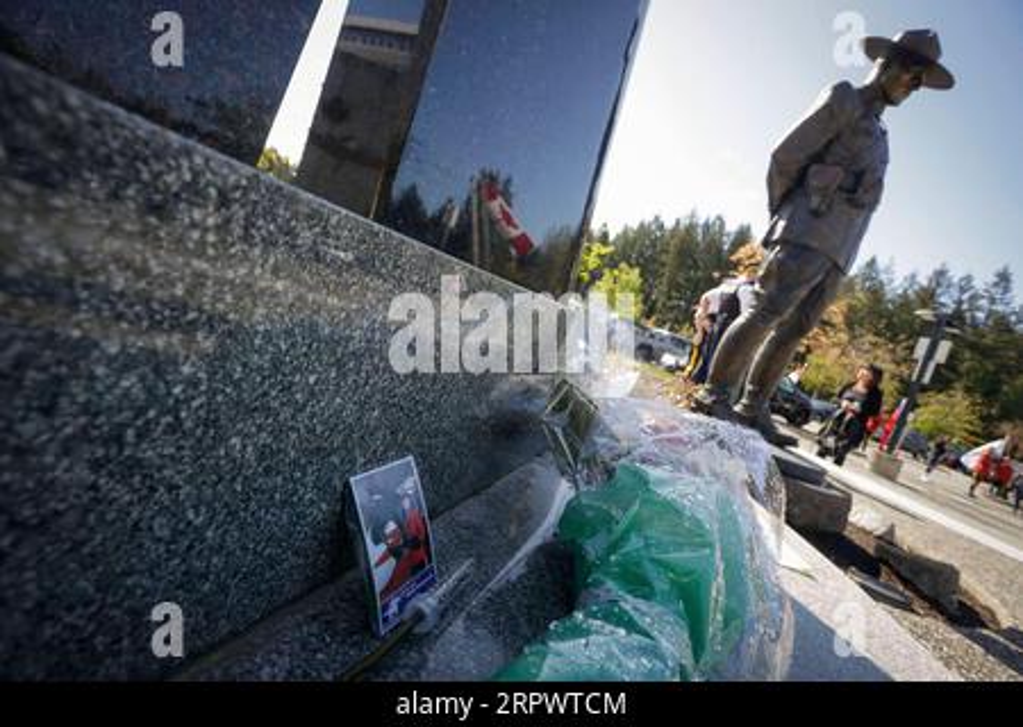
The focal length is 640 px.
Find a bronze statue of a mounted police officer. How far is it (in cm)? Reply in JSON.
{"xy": [817, 221], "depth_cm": 272.6}
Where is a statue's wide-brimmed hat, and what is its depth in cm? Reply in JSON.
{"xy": [917, 53], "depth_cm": 260.5}
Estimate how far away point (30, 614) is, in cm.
56.9
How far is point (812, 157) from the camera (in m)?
2.739
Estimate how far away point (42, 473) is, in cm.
55.8
